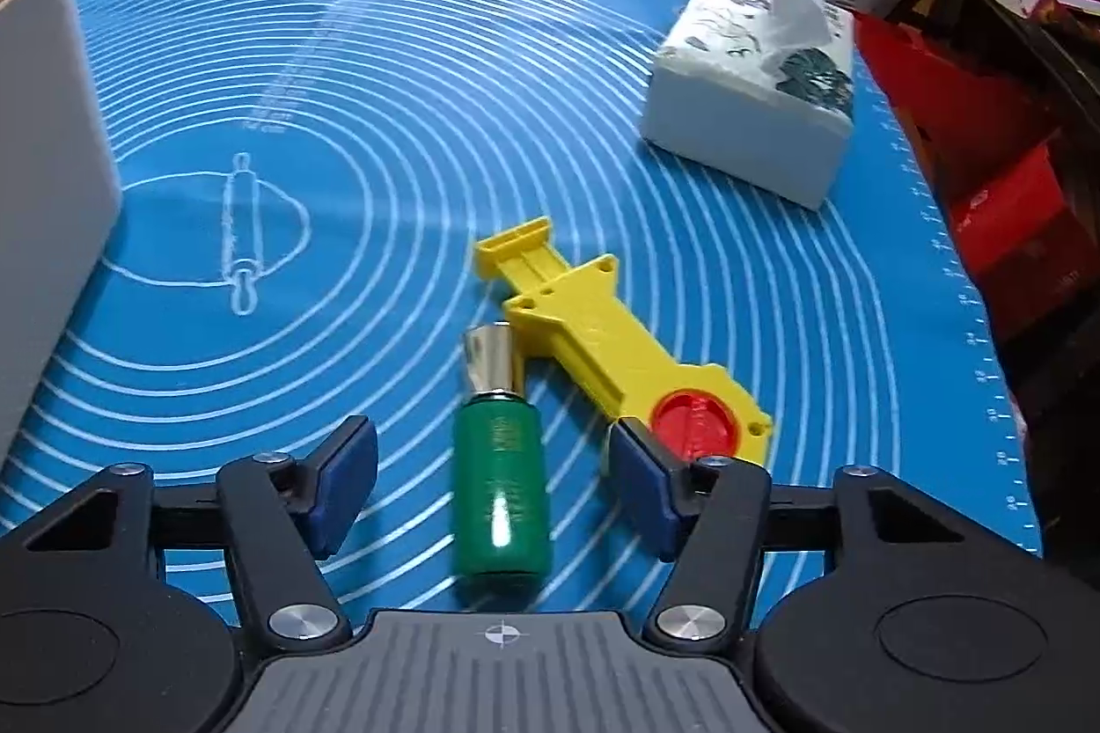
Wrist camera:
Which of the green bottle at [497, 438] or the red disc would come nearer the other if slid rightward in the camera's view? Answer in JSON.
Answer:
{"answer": "the green bottle"}
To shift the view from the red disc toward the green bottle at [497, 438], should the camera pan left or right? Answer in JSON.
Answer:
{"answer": "left"}
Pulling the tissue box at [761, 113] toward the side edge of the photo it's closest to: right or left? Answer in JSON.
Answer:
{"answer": "right"}
